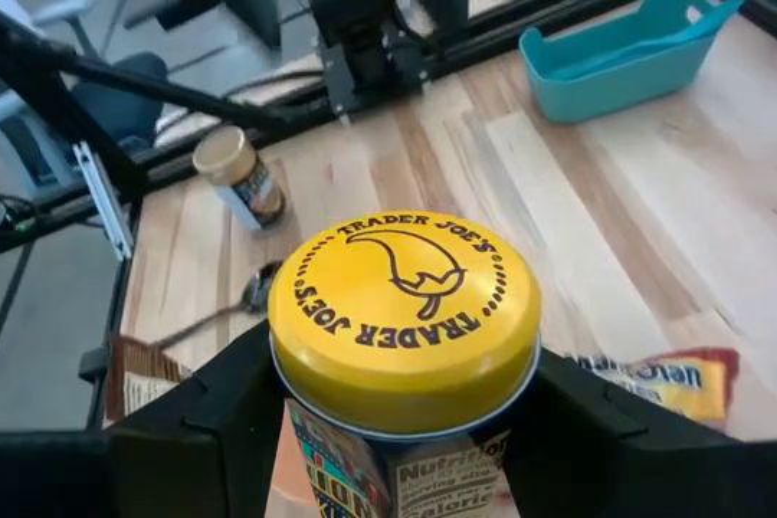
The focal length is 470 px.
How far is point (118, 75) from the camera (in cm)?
52.1
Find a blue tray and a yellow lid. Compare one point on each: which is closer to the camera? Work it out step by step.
Blue tray: pixel (626, 59), depth: about 41.4 cm
Yellow lid: pixel (403, 304), depth: about 7.5 cm
Depths: 7.5 < 41.4
Closer: yellow lid
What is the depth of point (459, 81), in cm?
56.2
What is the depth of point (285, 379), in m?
0.081
